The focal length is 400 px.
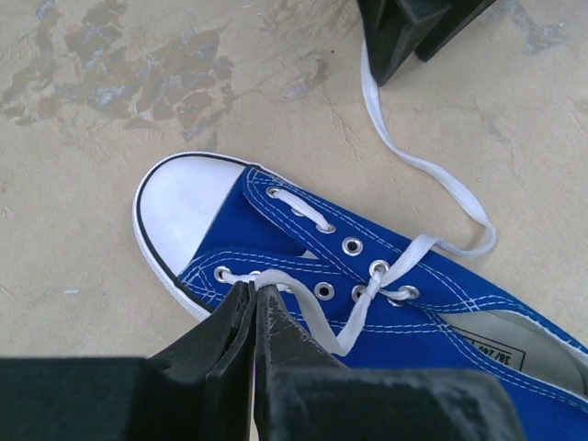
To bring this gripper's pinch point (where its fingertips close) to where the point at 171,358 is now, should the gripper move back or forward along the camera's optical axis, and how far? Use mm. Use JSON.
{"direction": "back", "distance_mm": 72}

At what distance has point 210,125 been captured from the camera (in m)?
0.265

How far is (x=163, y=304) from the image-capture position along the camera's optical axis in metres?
0.230

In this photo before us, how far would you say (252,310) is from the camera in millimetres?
109

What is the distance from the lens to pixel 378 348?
0.186 m

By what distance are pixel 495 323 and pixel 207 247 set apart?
151 millimetres

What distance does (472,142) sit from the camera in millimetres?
257

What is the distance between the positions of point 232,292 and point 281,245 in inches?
2.81

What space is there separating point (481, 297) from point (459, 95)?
0.158m

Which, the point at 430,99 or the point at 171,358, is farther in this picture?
the point at 430,99

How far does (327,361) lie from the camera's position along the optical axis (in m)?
0.076

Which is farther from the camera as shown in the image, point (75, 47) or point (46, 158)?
point (75, 47)

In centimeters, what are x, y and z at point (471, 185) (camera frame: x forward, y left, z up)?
(24.8, -11.0, 2.2)

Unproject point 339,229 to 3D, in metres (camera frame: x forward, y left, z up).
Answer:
(0.189, -0.021, -0.004)

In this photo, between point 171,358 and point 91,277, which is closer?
point 171,358

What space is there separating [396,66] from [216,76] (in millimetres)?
122

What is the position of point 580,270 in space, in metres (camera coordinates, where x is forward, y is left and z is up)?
(0.232, -0.165, -0.029)

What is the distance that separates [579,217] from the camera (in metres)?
0.241

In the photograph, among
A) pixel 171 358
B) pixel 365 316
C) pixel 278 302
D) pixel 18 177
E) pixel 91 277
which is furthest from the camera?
pixel 18 177

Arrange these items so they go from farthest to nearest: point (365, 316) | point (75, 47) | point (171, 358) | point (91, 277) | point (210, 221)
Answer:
point (75, 47) → point (91, 277) → point (210, 221) → point (365, 316) → point (171, 358)

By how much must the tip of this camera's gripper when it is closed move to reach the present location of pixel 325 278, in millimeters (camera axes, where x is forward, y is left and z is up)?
(40, -29, -1)

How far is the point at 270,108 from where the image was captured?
26.8cm

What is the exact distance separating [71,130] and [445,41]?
0.254 m

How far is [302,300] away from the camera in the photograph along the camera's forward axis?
182 millimetres

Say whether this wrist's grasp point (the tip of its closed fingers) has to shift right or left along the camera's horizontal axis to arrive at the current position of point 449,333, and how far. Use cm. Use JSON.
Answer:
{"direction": "right", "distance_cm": 8.6}

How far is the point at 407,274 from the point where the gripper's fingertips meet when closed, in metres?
0.069

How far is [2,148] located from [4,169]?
0.055 ft
